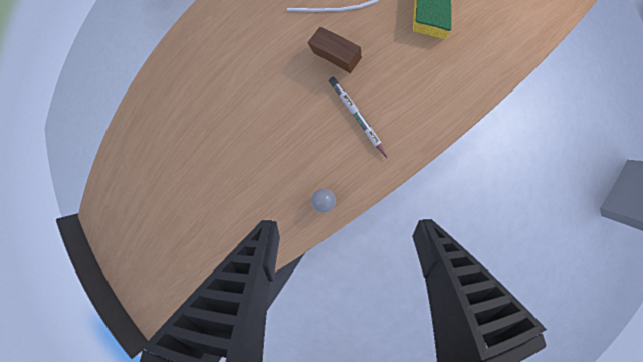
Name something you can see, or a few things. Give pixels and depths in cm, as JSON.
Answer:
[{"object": "ball", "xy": [323, 200], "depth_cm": 32.1}, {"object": "sponge", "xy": [432, 17], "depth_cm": 25.8}, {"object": "block", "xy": [336, 49], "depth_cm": 28.8}, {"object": "marker", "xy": [357, 115], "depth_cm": 32.2}]

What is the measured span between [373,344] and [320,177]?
1.47 m

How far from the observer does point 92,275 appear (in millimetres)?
516

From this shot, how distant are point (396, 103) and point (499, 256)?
52.31 inches

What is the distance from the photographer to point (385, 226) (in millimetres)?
1167

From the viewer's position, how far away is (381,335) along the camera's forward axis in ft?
4.08

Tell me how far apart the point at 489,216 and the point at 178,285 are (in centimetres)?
141.8

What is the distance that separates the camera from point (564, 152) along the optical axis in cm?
88.0

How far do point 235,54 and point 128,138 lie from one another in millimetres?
367

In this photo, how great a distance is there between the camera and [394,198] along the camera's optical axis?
1142 millimetres

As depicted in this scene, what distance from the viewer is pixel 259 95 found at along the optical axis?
1.177ft

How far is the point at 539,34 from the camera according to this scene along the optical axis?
23.9cm

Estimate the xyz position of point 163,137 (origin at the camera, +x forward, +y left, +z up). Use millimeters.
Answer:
(411, 340, 94)

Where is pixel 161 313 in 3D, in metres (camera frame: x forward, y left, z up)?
(0.494, 0.477, -0.393)

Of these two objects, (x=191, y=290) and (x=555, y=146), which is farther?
(x=555, y=146)

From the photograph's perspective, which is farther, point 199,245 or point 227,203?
point 199,245

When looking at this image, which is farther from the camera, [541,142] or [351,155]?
[541,142]

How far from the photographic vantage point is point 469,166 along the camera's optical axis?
3.423 feet
